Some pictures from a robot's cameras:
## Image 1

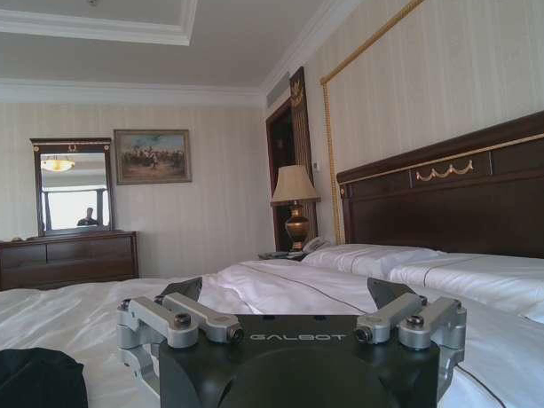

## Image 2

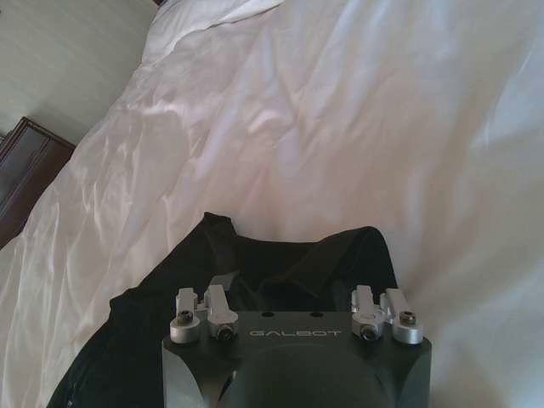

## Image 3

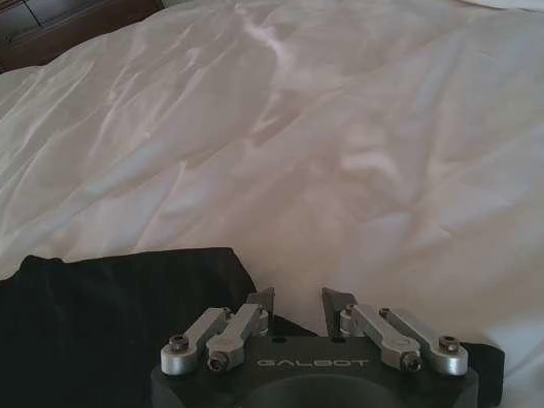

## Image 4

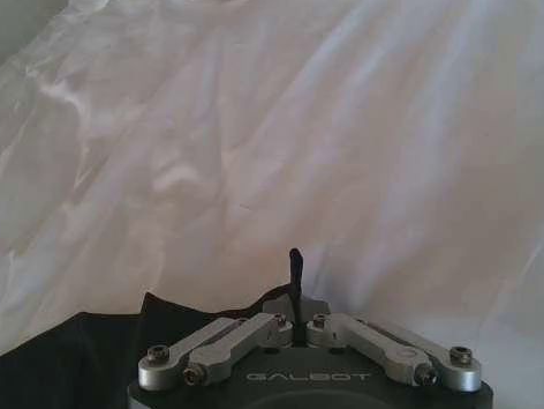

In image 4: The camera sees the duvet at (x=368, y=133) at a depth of 0.3 metres.
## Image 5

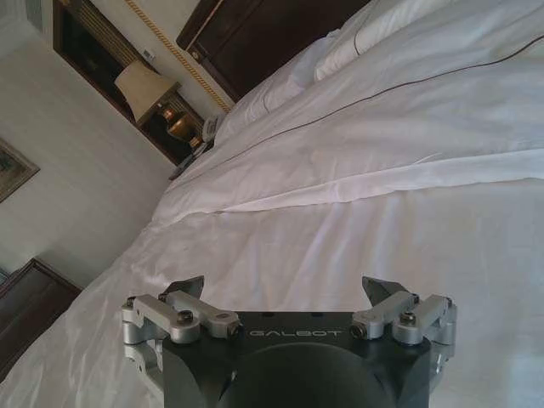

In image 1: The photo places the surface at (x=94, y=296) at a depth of 1.5 metres.
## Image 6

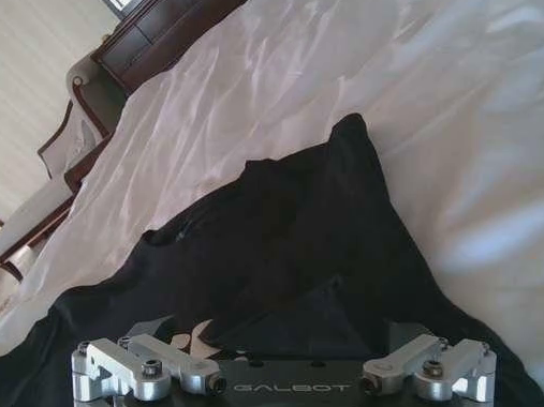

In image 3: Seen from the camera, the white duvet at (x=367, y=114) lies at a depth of 0.3 metres.
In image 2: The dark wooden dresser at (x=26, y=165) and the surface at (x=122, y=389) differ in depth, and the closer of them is the surface at (x=122, y=389).
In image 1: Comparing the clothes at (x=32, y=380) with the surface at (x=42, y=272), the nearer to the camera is the clothes at (x=32, y=380).
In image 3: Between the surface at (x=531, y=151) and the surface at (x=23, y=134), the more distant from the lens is the surface at (x=23, y=134).
